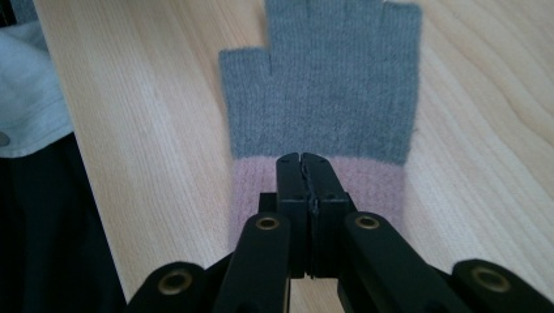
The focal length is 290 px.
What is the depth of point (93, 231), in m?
0.164
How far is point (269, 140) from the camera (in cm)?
15.1
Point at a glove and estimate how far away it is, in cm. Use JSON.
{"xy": [327, 85], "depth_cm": 15.3}
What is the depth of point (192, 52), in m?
0.172
